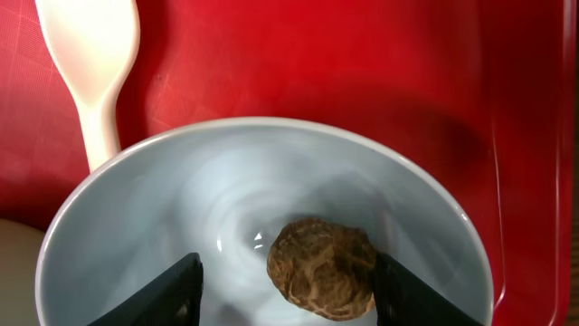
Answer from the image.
Find the depth of pixel 91,135.
0.104 m

How far is pixel 167,273 from where the picture was taken?
0.076 m

Which has the larger distance to the camera, pixel 482,177 or pixel 517,14?
Pixel 482,177

